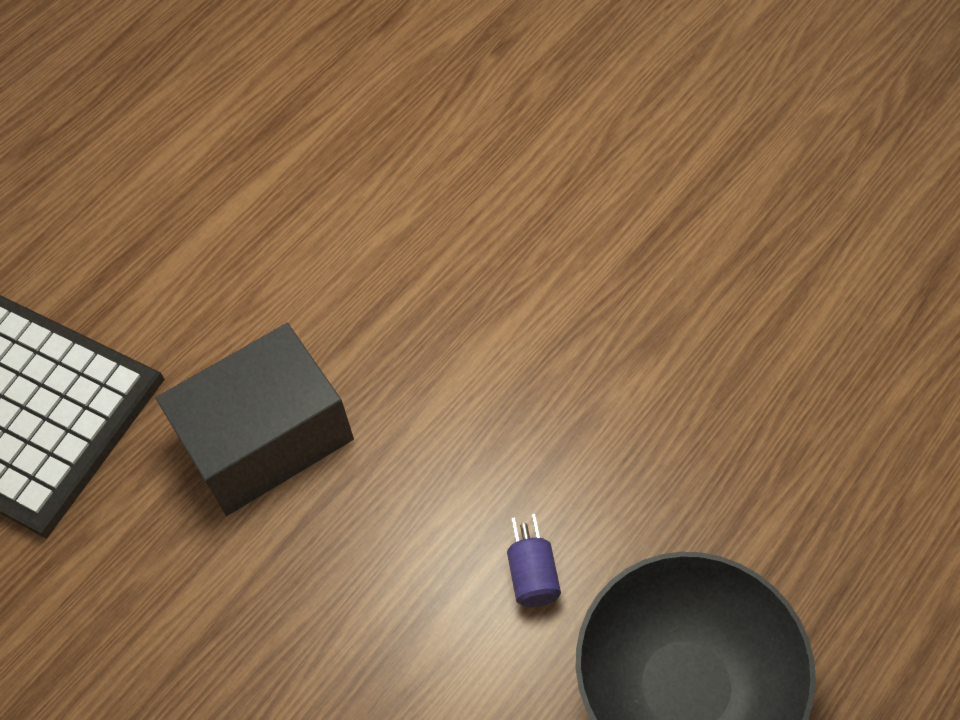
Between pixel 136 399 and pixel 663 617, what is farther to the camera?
pixel 136 399

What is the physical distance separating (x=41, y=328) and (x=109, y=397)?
7.9 centimetres

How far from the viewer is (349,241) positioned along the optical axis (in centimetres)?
87.1

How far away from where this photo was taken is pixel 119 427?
2.591 ft

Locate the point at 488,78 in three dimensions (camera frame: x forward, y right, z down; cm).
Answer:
(94.3, 0.7, -22.2)

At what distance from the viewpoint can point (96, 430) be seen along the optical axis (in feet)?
2.572

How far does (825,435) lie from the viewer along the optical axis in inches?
30.55

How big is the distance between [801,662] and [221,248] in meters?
0.491

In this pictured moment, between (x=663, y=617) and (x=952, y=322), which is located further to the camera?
(x=952, y=322)

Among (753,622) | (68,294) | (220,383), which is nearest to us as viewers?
(753,622)

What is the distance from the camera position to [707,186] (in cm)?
88.0

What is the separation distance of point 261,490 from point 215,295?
6.40 inches

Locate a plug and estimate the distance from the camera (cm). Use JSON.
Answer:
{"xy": [533, 568], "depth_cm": 71.2}

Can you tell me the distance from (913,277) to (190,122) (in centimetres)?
55.3

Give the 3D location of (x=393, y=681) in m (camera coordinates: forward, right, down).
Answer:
(0.710, -0.051, 0.191)

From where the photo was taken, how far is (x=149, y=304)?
2.794 feet

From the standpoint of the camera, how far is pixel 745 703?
689mm

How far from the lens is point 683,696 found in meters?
0.694
